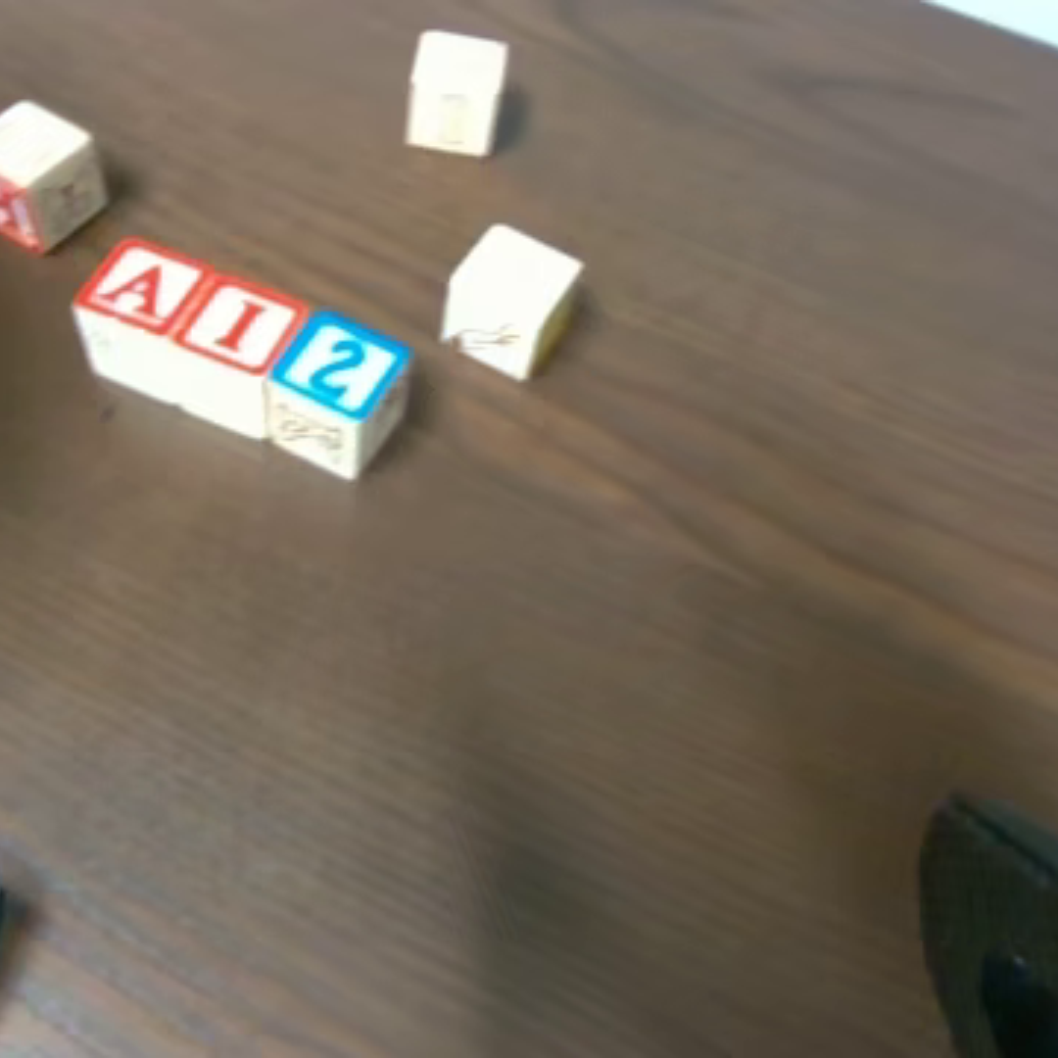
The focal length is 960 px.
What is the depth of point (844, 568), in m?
0.281
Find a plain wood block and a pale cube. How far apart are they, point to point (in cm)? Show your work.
Plain wood block: pixel (27, 166), depth: about 28.6 cm
Pale cube: pixel (342, 377), depth: about 25.9 cm
Offset across the image: about 11.9 cm
Depth offset = 28.6 - 25.9 = 2.7 cm
Total distance = sqrt(offset across the image^2 + depth offset^2) = sqrt(11.9^2 + 2.7^2) = 12.2 cm
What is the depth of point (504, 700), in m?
0.249
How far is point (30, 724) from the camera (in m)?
0.233
